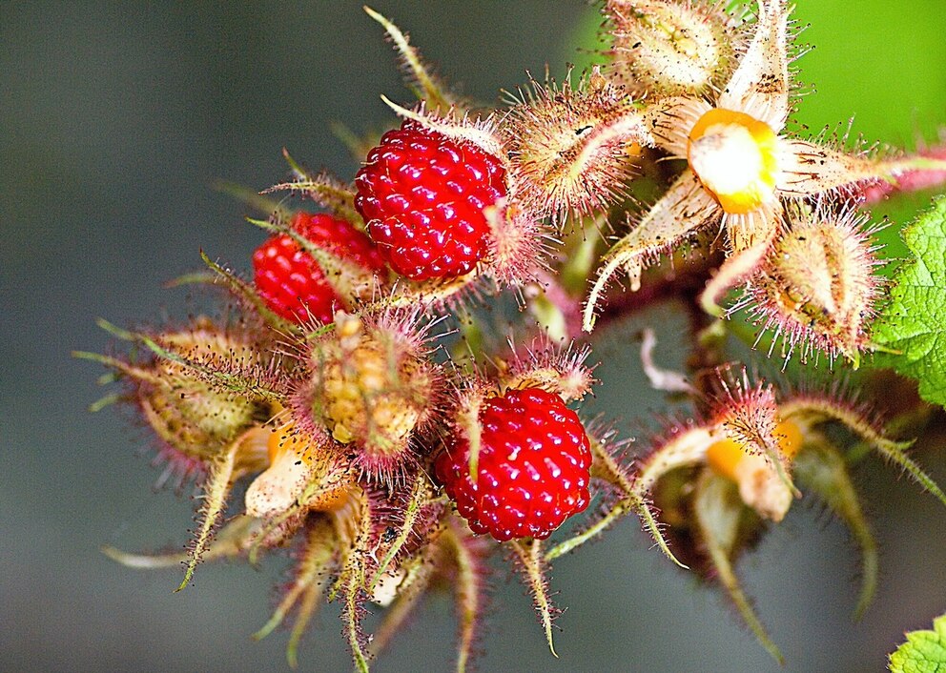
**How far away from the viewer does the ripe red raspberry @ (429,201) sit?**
10.8 centimetres.

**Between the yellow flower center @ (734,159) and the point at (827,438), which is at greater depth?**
The point at (827,438).

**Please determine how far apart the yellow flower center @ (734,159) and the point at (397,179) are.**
2.6 centimetres.

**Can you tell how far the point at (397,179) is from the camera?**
10.9 centimetres.

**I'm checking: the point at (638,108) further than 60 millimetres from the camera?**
Yes.

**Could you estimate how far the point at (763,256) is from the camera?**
11.1 centimetres.

